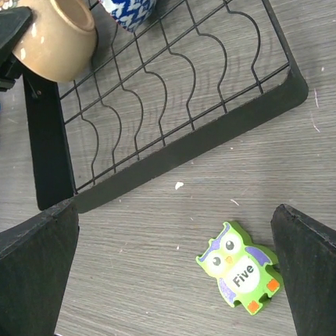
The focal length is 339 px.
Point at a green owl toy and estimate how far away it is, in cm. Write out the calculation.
Pixel: (238, 268)
Endpoints: (209, 243), (273, 296)
Span in pixels = √((273 − 209)² + (296 − 243)²) = 83 px
True span ≈ 6.8 cm
Depth = focal length × true span ÷ span in pixels = 339 × 6.8 ÷ 83 = 27.8 cm
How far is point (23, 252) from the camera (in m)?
0.097
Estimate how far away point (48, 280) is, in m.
0.115
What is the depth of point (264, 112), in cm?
26.5
